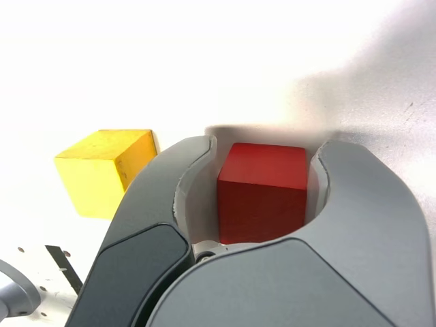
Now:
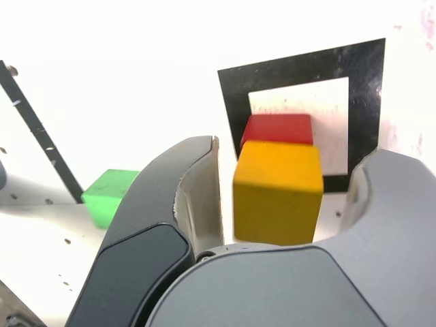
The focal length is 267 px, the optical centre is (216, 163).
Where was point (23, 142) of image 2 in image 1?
[62, 289]
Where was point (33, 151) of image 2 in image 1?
[70, 296]
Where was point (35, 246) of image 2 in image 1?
out of view
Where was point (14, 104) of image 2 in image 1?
[61, 269]
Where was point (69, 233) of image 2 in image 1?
out of view
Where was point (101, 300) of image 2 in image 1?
on the gripper
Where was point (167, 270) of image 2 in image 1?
on the gripper
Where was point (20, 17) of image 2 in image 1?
[81, 232]
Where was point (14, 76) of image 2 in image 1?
[66, 257]
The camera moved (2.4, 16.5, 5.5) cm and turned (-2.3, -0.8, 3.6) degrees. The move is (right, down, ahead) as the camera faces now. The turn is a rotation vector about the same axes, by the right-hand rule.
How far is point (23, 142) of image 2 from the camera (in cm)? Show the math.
Same point in image 1: (62, 289)
Lens distortion: small
With the camera's turn undone = (62, 289) rotated by (2.3, 0.8, -3.6) degrees = (77, 284)
Disparity in y = 284 − 142 = 142 px
Pixels from centre = 284 − 163 = 121 px
Depth = (focal length × move down − pixels from centre × move ahead) / disparity = (267 × 16.5 − 121 × 5.5) / 142 = (4405.5 − 665.5) / 142 = 3740 / 142 = 26.3 cm
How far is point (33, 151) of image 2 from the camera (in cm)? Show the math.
Same point in image 1: (70, 296)
Lens distortion: small
With the camera's turn undone = (70, 296) rotated by (2.3, 0.8, -3.6) degrees = (86, 290)
Disparity in y = 290 − 151 = 139 px
Pixels from centre = 290 − 163 = 127 px
Depth = (focal length × move down − pixels from centre × move ahead) / disparity = (267 × 16.5 − 127 × 5.5) / 139 = (4405.5 − 698.5) / 139 = 3707 / 139 = 26.7 cm
